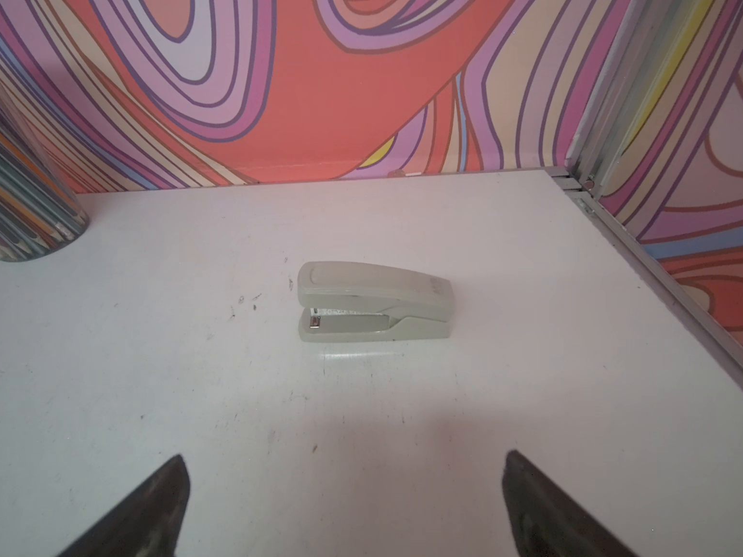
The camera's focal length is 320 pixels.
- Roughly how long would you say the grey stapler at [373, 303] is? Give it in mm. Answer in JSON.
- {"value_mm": 108}
